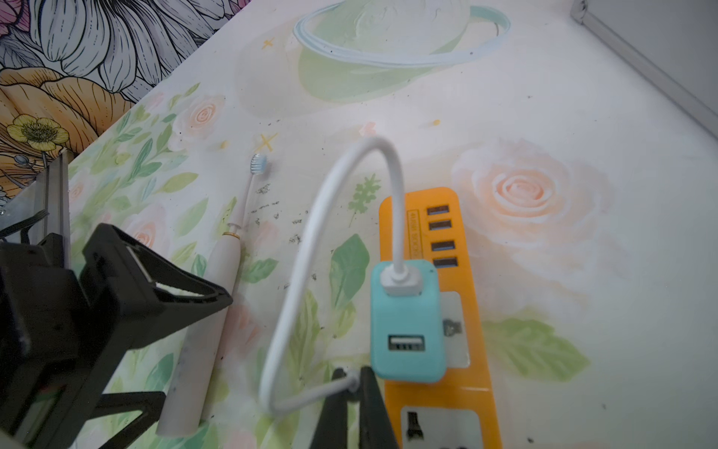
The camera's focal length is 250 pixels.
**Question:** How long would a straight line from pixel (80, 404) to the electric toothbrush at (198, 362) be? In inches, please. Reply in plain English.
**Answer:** Pixel (80, 404) and the electric toothbrush at (198, 362) are 2.8 inches apart.

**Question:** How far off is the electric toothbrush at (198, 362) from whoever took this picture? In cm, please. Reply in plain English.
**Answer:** The electric toothbrush at (198, 362) sits 18.3 centimetres from the camera.

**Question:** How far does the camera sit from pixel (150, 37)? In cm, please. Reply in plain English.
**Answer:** In camera coordinates, pixel (150, 37) has a depth of 42.8 centimetres.

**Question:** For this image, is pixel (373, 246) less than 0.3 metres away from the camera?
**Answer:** yes

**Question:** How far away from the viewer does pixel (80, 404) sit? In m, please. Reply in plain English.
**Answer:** The estimated depth of pixel (80, 404) from the camera is 0.115 metres.

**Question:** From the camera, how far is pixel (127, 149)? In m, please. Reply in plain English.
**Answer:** In this image, the depth of pixel (127, 149) is roughly 0.385 metres.

